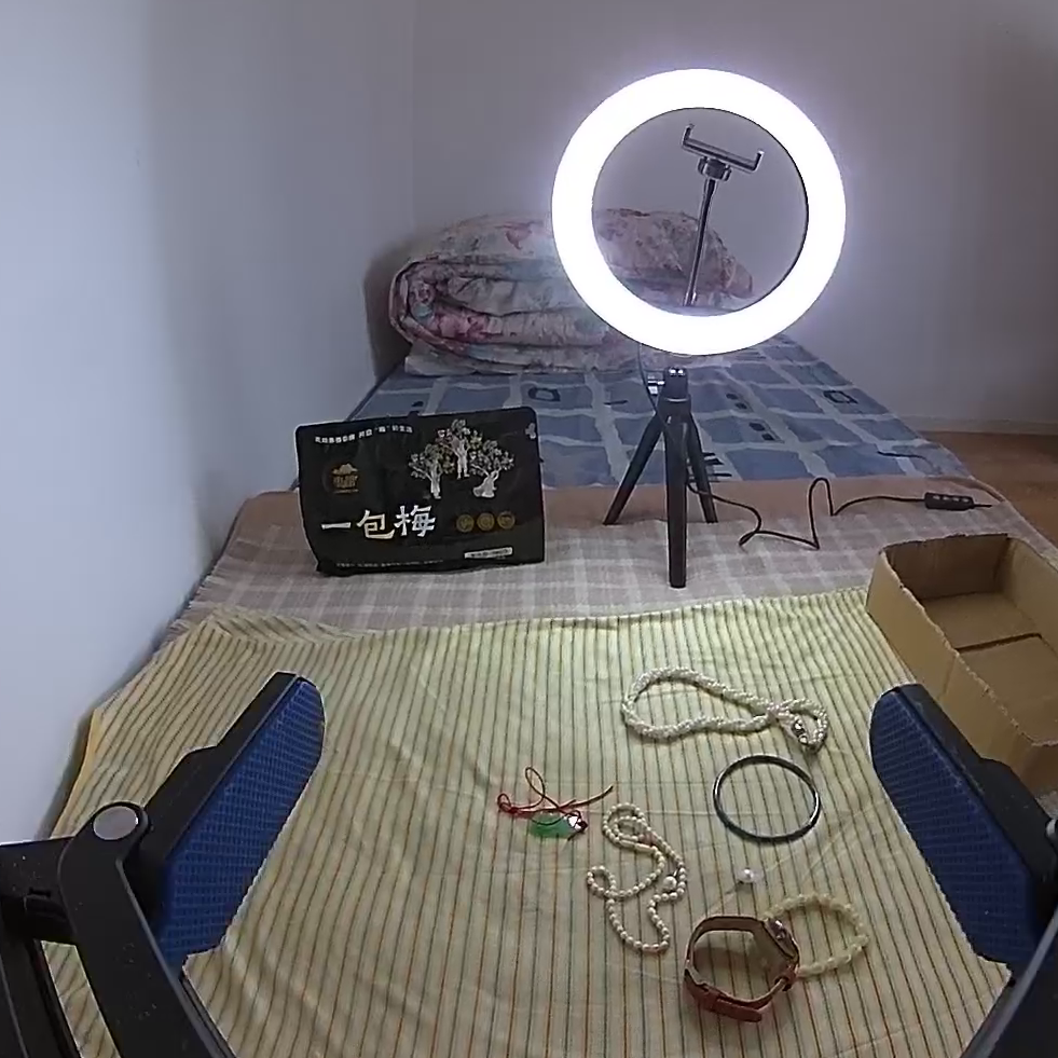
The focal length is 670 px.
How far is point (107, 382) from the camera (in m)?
0.440
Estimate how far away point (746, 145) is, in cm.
51.7
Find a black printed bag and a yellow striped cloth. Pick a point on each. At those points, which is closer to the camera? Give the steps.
Black printed bag: at (422, 490), depth ~ 61.2 cm
Yellow striped cloth: at (427, 678), depth ~ 48.4 cm
Comparison: 48.4 < 61.2
Answer: yellow striped cloth
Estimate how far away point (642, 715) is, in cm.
45.4
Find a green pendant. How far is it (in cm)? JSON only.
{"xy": [551, 822], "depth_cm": 36.6}
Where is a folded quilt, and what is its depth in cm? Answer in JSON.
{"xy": [481, 290], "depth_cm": 125.4}
